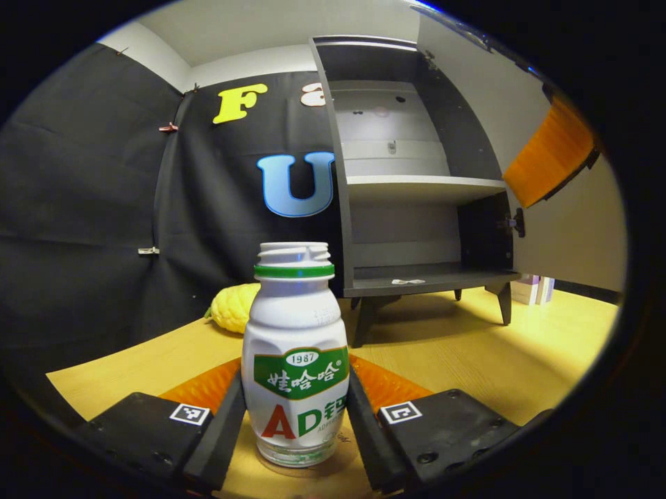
the spot at pixel (232, 232)/the spot at pixel (413, 248) closer to camera: spot at pixel (413, 248)
the spot at pixel (406, 245) depth from viewpoint (centimeters): 52.6
point-to-point distance the spot at pixel (406, 245)–the spot at pixel (413, 248) (centimeters): 1.8
